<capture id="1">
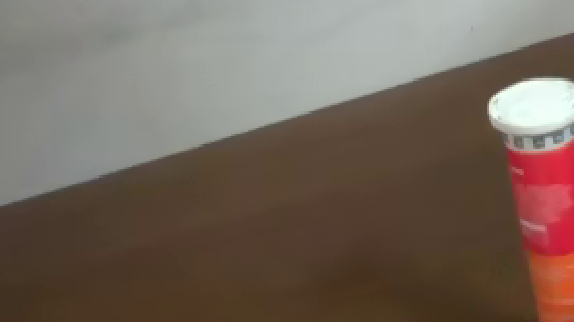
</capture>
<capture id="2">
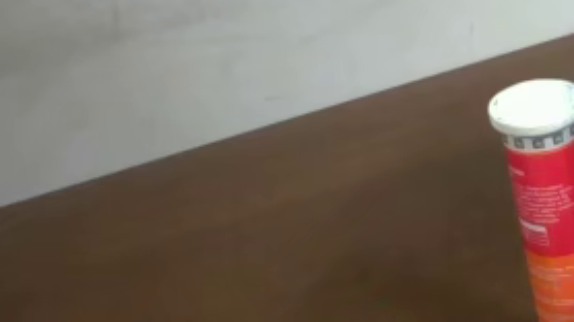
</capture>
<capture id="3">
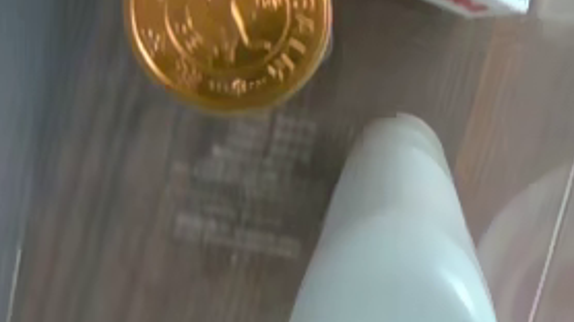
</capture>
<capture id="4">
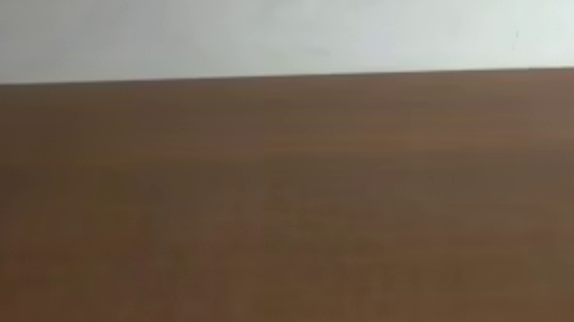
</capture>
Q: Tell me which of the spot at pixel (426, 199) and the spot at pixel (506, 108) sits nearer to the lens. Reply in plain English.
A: The spot at pixel (426, 199) sits closer.
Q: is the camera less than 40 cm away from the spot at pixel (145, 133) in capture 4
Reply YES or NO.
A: NO
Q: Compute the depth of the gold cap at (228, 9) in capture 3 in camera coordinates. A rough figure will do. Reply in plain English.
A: Maybe 13 cm.
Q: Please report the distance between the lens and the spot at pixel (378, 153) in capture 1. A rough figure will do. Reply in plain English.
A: Close to 53 cm.
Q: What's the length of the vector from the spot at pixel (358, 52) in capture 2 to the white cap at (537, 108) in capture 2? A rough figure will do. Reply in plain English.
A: ~39 cm
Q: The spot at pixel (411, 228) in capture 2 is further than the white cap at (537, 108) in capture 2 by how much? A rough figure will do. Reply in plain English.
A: The spot at pixel (411, 228) in capture 2 is 20 cm farther back.
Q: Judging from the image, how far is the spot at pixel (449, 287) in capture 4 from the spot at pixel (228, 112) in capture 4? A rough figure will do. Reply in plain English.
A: About 28 cm apart.
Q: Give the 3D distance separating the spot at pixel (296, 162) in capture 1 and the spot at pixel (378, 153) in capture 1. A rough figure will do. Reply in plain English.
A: Approximately 7 cm.
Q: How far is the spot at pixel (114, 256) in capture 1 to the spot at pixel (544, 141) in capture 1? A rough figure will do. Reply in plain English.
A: Roughly 38 cm.
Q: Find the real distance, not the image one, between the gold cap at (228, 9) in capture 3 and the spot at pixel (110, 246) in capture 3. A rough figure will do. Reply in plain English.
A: It's about 9 cm.
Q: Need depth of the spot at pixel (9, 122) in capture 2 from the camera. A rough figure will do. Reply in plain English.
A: Depth: 64 cm.
